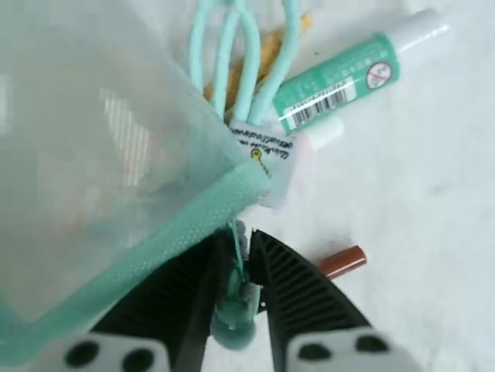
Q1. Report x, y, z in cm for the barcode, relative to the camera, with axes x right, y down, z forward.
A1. (2.7, -3.6, 15.3)

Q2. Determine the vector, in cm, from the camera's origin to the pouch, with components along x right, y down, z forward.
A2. (-6.8, -2.0, 15.4)

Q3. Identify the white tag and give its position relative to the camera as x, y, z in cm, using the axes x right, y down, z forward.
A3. (0.5, -1.5, 15.2)

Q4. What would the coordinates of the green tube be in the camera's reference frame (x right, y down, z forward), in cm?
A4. (3.6, -4.6, 15.1)

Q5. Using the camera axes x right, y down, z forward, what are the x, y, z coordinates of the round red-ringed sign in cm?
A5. (5.4, -4.9, 15.2)

